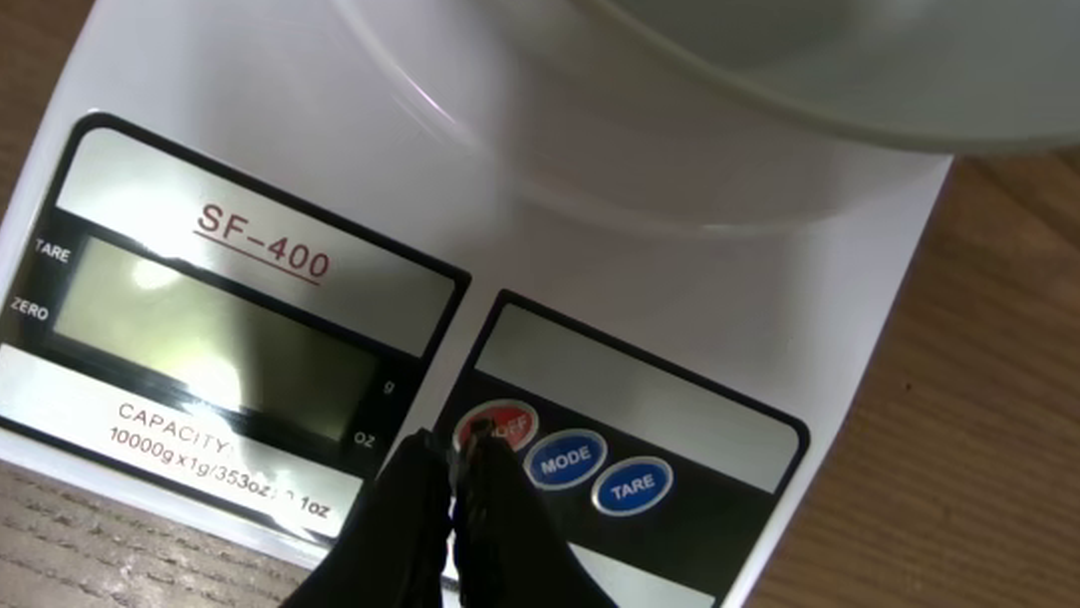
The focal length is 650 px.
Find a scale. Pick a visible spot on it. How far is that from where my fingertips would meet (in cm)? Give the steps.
Where the fingertips would meet: pixel (452, 479), depth ~ 9.5 cm
Scale: pixel (315, 268), depth ~ 10.9 cm
Ahead = object depth - fingertip depth = 10.9 - 9.5 = 1.4 cm
Right of the fingertips ~ -2.3 cm
Down from the fingertips ~ -3.1 cm
Distance = sqrt(ahead**2 + right**2 + down**2) = sqrt(1.4**2 + (-2.3)**2 + (-3.1)**2) = 4.1 cm
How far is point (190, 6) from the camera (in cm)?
10.2
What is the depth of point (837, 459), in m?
0.148
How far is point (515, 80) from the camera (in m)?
0.105
